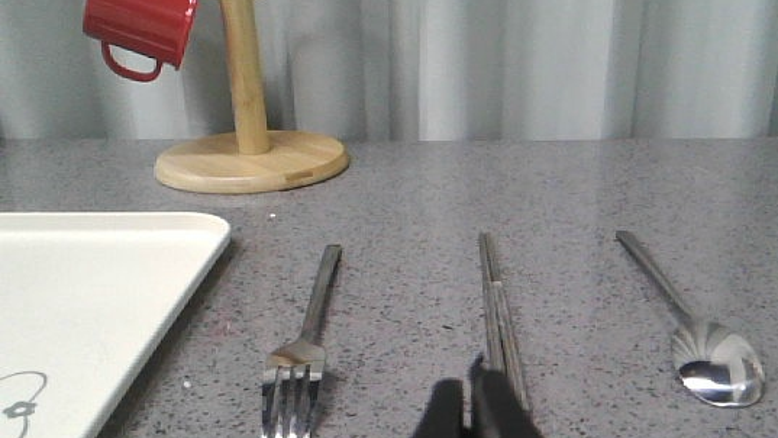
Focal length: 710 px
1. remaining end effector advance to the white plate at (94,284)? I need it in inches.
9.8 in.
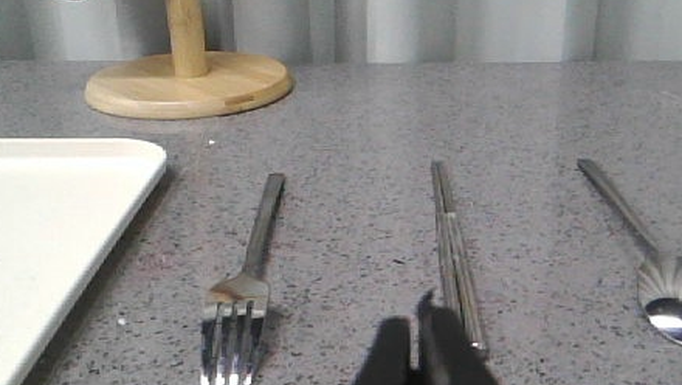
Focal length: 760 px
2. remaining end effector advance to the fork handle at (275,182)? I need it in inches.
11.6 in.
